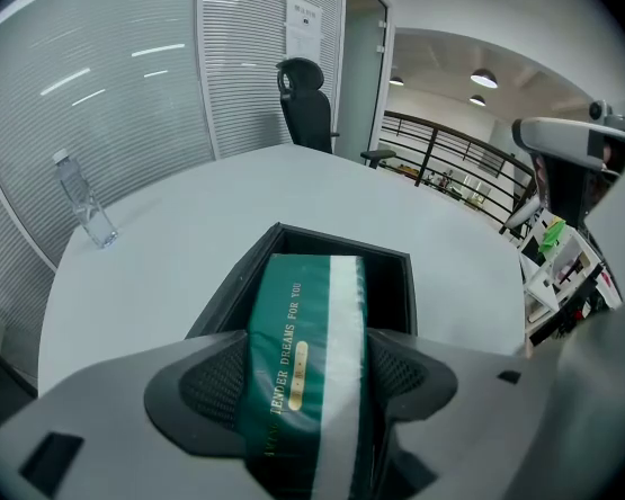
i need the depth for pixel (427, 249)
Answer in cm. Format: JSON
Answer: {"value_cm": 28.4}
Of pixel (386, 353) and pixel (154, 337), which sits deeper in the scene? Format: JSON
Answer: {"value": "pixel (154, 337)"}
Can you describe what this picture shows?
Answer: A gripper holds a green and white plastic-wrapped pack over an open black box on a white table, with a clear bottle, an office chair and a railing beyond.
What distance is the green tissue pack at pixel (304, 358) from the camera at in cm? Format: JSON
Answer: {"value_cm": 7.6}
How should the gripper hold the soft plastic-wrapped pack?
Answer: Gently, without squeezing too hard.
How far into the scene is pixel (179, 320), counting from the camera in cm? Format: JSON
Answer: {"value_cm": 16.9}
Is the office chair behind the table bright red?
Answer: No, the office chair behind the table is black.
